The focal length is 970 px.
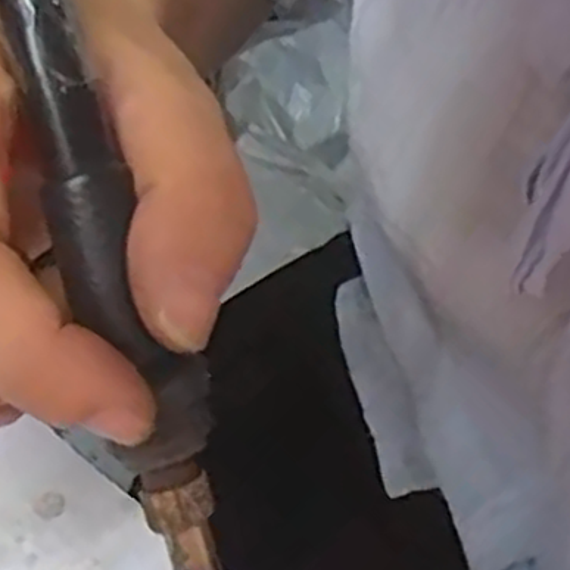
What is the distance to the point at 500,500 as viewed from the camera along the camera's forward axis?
30.6cm

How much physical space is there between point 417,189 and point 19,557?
15.1 centimetres

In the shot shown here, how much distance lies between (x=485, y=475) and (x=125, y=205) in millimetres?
185

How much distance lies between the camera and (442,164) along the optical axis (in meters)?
0.253

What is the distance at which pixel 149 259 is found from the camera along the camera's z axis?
0.543 feet

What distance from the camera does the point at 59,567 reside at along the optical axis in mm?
275

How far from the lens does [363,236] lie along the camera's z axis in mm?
375

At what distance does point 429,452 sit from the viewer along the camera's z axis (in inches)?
13.46

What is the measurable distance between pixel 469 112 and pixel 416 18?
32mm

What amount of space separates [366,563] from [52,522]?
12.1 centimetres

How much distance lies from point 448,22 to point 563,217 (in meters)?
0.067

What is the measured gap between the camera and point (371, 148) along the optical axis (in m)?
0.276

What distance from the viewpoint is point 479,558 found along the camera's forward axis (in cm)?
31.2

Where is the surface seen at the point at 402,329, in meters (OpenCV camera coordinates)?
(0.042, 0.016, 0.349)

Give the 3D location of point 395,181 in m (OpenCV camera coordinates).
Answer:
(0.031, -0.029, 0.269)

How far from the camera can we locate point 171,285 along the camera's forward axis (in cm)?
16.5

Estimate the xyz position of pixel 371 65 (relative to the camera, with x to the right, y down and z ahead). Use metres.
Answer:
(0.025, -0.064, 0.276)
